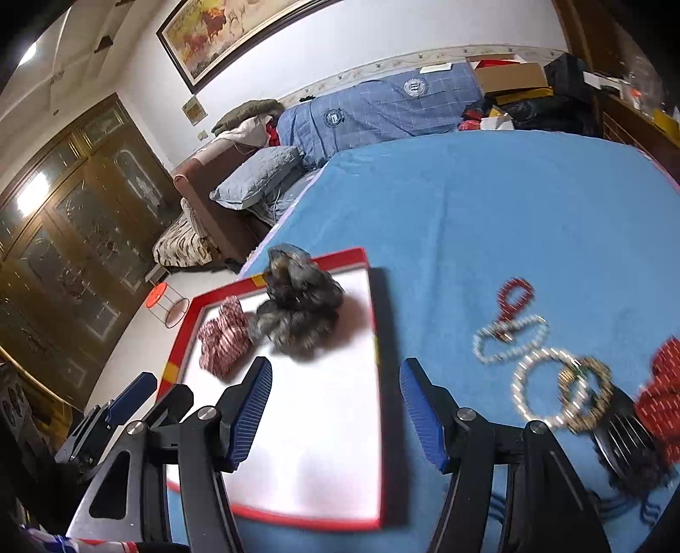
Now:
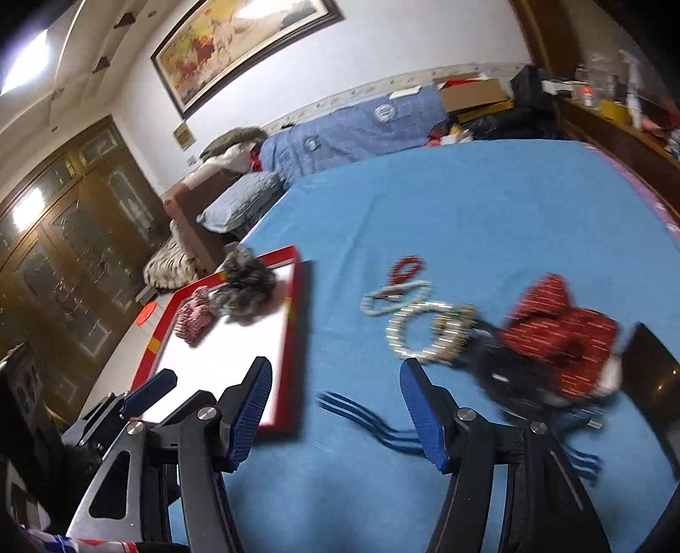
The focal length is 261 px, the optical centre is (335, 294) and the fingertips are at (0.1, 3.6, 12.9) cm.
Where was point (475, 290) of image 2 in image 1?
[590, 335]
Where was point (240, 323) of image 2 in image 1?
[293, 357]
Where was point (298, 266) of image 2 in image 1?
[368, 277]
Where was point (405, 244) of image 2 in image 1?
[501, 259]
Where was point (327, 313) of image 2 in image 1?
[423, 353]
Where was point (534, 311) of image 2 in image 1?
[669, 389]
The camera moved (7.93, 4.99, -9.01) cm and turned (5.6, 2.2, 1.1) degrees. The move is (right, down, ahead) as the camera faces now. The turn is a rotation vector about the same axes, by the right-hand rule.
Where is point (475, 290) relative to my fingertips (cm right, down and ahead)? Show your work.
Match in image 1: (590, 335)
Lens distortion: too large to triangulate
Estimated depth ≈ 24.1 cm
Right of the camera ≈ 14.5 cm
Down from the camera ≈ -0.3 cm
From the fingertips = (right, down, depth) - fingertips = (14.5, -0.3, 24.1) - (0.1, 3.6, 12.9) = (14.4, -3.9, 11.2) cm
Between the fingers? no
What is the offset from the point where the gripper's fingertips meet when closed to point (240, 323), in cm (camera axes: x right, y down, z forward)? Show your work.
Match in image 1: (293, 357)
Lens distortion: small
Without the rotation = (293, 357) rotated by (-5.6, -2.2, -1.1) degrees = (283, 386)
Parallax in y = 386 - 323 = 63 px
Pixels from centre = 386 - 294 = 92 px
Depth = (focal length · move down - pixels from centre · move ahead) / parallax = (261 · 4.99 - 92 · (-9.01)) / 63 = (1302.39 - (-828.92)) / 63 = 2131.31 / 63 = 33.8 cm
Right of the camera ≈ -12.9 cm
Down from the camera ≈ 3.9 cm
From the fingertips = (right, down, depth) - fingertips = (-12.9, 3.9, 33.8) - (0.1, 3.6, 12.9) = (-13.0, 0.3, 20.9) cm
Between the fingers? no
